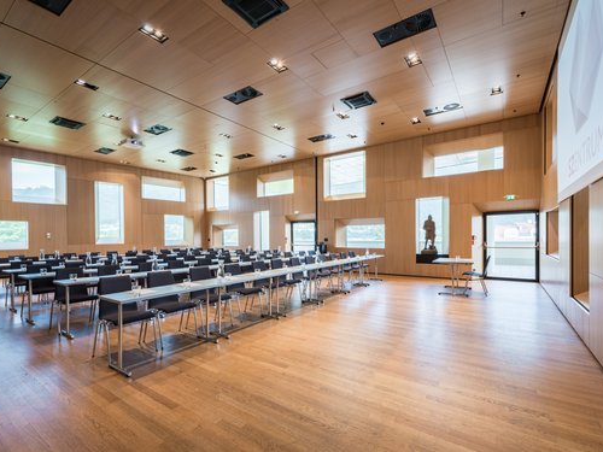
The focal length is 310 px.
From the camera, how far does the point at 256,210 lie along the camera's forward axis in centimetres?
1586

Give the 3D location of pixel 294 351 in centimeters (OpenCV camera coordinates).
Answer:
(-9, 163, 406)

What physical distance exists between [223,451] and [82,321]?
15.8 ft

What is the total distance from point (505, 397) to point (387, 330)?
2.05 m

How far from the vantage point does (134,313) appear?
3943 millimetres

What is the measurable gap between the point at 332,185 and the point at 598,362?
11.0 meters

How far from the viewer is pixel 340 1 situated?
14.9ft

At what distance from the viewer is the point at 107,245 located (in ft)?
47.3

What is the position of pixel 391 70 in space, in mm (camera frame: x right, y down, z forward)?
(1872, -3242, 6493)

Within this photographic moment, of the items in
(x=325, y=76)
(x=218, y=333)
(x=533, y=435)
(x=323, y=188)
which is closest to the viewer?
(x=533, y=435)

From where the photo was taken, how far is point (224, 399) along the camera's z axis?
289 centimetres

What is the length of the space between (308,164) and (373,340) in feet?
35.1

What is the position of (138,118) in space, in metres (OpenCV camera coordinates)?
(-4.69, -3.08, 9.03)

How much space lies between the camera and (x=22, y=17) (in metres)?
4.78

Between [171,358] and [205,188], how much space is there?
15.4 m

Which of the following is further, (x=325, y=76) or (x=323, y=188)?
(x=323, y=188)

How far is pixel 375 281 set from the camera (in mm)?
10137

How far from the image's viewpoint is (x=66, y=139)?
10868mm

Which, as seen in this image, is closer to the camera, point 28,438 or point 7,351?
point 28,438

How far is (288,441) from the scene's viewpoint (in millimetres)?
2281

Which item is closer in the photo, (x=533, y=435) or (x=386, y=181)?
(x=533, y=435)

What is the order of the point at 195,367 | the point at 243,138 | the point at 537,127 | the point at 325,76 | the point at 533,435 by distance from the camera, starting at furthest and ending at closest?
1. the point at 243,138
2. the point at 537,127
3. the point at 325,76
4. the point at 195,367
5. the point at 533,435

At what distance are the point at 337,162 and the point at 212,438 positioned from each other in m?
12.3
